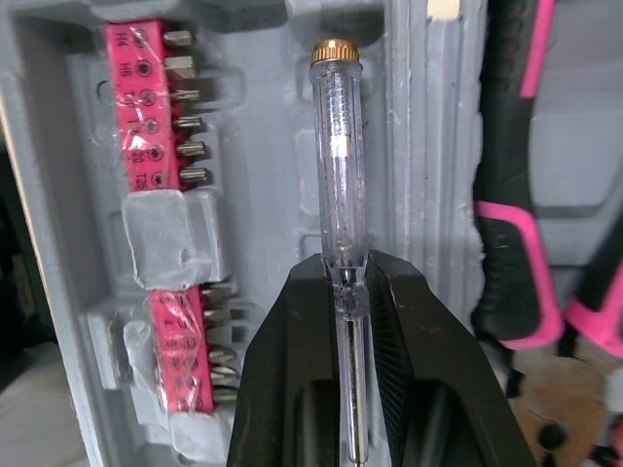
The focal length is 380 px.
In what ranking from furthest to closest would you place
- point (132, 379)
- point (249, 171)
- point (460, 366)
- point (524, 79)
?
point (132, 379) → point (249, 171) → point (524, 79) → point (460, 366)

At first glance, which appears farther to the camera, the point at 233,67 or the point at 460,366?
the point at 233,67

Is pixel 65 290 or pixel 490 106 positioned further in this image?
pixel 65 290

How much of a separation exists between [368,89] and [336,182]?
0.097ft

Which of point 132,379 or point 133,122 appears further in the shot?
point 132,379

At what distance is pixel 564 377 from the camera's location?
4.39 inches

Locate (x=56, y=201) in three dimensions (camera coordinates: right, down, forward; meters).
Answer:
(-0.080, -0.010, 0.118)

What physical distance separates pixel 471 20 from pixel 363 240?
59 mm

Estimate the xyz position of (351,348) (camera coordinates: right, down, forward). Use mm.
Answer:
(11, 31, 103)

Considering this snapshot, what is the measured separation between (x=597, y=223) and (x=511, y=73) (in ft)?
0.157

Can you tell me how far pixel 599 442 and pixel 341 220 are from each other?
0.360 ft

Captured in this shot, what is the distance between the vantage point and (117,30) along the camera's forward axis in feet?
0.341

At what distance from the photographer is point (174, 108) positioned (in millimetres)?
111

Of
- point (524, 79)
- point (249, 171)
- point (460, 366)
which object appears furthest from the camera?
point (249, 171)

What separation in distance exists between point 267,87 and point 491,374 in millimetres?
93

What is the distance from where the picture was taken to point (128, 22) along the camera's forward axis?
10.4cm

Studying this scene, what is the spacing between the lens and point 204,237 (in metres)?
0.117

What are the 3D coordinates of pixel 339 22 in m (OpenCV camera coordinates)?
(0.007, -0.055, 0.099)

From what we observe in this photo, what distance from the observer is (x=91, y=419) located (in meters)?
0.137

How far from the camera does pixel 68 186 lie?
0.120 metres

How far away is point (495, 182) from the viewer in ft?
0.327

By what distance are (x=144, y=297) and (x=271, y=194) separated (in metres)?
0.061

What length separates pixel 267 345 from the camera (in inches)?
2.63
